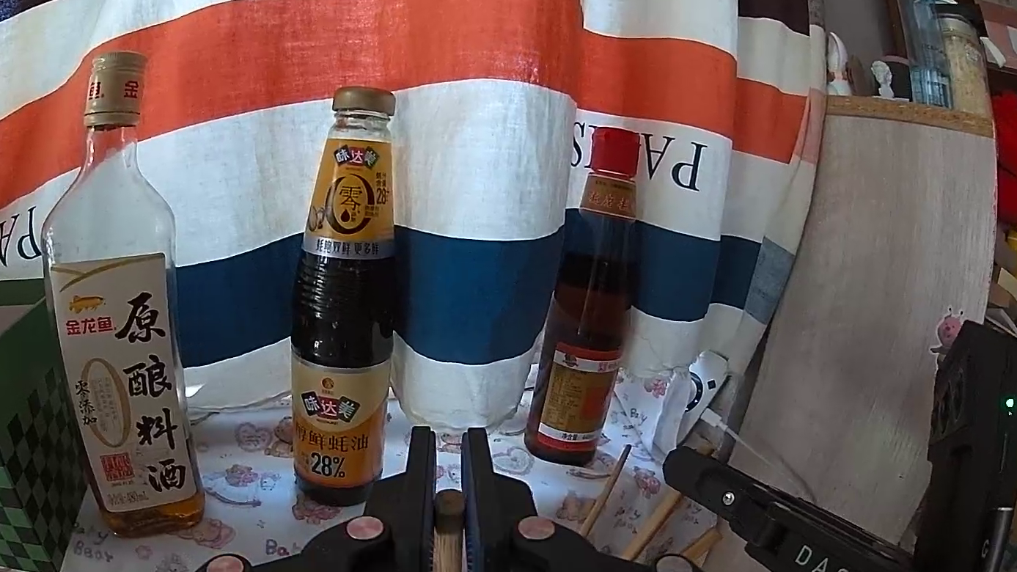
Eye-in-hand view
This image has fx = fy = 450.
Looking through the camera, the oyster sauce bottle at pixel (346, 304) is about 23 cm away.
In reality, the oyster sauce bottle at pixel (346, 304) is 6 cm wide.
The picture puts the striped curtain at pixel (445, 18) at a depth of 18 cm.
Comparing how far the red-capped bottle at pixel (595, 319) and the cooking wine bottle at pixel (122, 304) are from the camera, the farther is the red-capped bottle.
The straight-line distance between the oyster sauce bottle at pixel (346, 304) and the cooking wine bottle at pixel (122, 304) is 11 cm.
